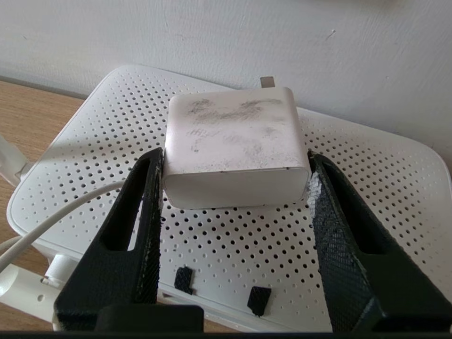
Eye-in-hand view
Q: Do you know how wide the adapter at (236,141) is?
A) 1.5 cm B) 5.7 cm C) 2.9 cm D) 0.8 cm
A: B
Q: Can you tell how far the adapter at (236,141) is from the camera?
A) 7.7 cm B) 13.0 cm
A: B
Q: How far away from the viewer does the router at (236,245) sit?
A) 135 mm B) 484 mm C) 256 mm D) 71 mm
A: A
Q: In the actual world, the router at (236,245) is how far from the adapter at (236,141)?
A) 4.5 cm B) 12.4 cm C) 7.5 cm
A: A
